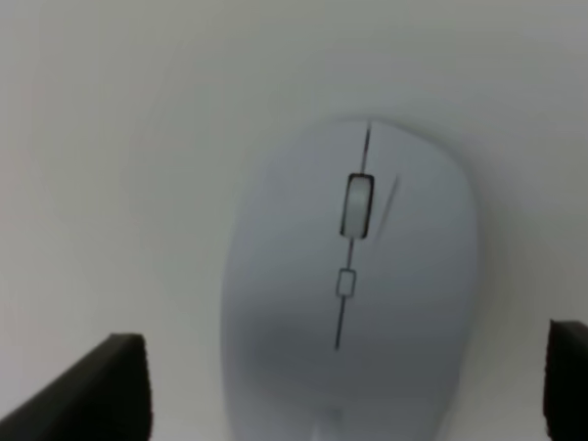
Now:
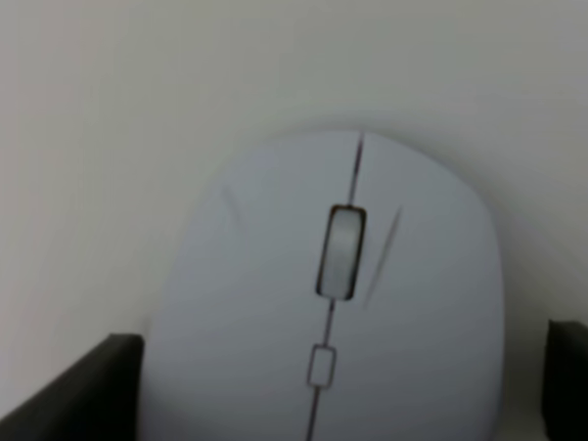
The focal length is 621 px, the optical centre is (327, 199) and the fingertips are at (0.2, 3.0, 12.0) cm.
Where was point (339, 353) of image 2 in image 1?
[358, 273]
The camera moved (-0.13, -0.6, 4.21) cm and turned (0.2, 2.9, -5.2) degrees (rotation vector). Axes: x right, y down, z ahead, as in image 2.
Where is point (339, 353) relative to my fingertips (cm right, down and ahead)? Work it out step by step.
Match in image 1: (358, 273)
Lens distortion: small
With the camera's turn undone = (358, 273) rotated by (-0.2, -2.9, 5.2) degrees = (320, 276)
Parallax in y = 276 − 353 = -77 px
Pixels from centre = 276 − 199 = 77 px
Depth = (focal length × move down − pixels from centre × move ahead) / parallax = (621 × (-0.6) − 77 × 4.21) / (-77) = (-372.6 − 324.17) / (-77) = -696.77 / (-77) = 9.0 cm
Right of the camera = (x − centre x) × depth / focal length = (339 − 327) × 9.0 / 621 = 0.2 cm
Down from the camera = (y − centre y) × depth / focal length = (353 − 199) × 9.0 / 621 = 2.2 cm
Offset = (right, down, depth) − fingertips = (0.2, 2.2, 9.0) − (0.2, 3.0, 12.0) = (0.0, -0.8, -3.0) cm
If I closed now, would that point be between the fingertips? no
